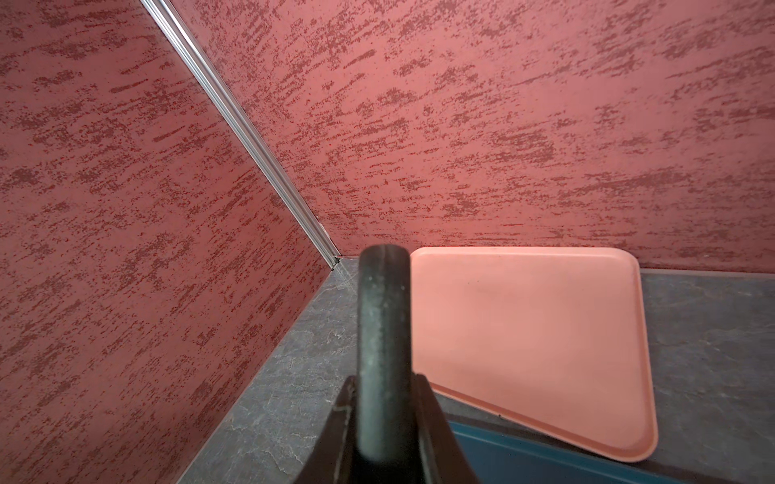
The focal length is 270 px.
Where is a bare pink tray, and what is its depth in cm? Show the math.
Location: (531, 345)
Endpoints: (534, 247), (534, 428)
Size in pixels = 428 − 247 = 181 px
Real size ≈ 26.5 cm
Distance from the camera = focal length × real size / size in pixels = 270 × 26.5 / 181 = 39.5 cm
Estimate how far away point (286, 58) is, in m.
0.467
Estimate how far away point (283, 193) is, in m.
0.702
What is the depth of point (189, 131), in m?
0.555
